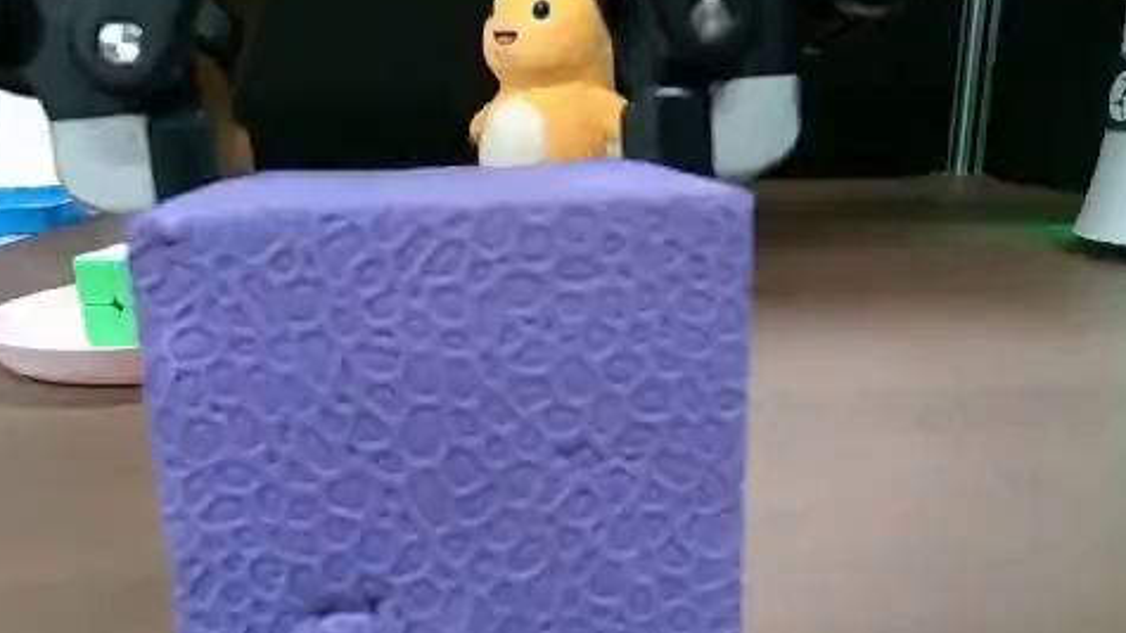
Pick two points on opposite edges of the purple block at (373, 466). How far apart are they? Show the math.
Actual span ≈ 5.7 cm
Edges: (161, 484), (743, 437)
Span in the image = √((743 - 161)² + (484 - 437)²) = 584 px
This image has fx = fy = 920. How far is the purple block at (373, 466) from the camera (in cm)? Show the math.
Distance = focal length × actual span / span in the image = 920 × 5.7 / 584 = 9.0 cm
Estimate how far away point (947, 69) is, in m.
1.306
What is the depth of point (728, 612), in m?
0.096
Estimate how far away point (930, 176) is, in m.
1.299
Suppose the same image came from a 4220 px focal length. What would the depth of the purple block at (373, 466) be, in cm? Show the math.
Distance = focal length × actual span / span in the image = 4220 × 5.7 / 584 = 41.2 cm
